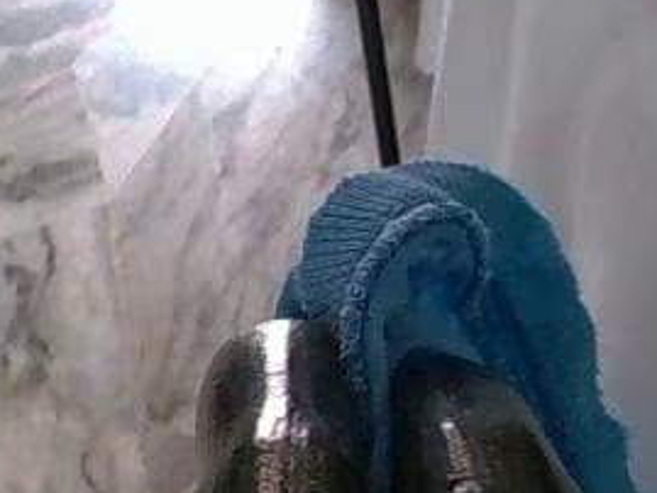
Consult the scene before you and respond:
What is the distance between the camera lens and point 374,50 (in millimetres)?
800

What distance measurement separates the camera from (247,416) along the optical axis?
7.5 centimetres

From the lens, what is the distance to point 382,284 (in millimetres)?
92

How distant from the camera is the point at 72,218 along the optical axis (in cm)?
119.7

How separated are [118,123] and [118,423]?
467 millimetres

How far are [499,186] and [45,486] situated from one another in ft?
3.05

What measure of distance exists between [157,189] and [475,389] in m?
1.15

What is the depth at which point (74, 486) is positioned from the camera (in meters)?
0.95

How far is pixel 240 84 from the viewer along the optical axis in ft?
4.28

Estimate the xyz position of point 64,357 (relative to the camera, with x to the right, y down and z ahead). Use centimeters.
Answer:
(-28.5, 12.0, 105.6)

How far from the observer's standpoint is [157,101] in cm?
131.3

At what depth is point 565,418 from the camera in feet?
0.36

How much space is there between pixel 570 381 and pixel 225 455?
0.05m

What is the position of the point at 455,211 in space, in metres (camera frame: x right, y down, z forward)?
(0.012, -0.003, 0.098)

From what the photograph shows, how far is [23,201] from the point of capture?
1233 mm

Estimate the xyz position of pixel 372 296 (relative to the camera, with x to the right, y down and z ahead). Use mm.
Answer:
(4, 5, 91)
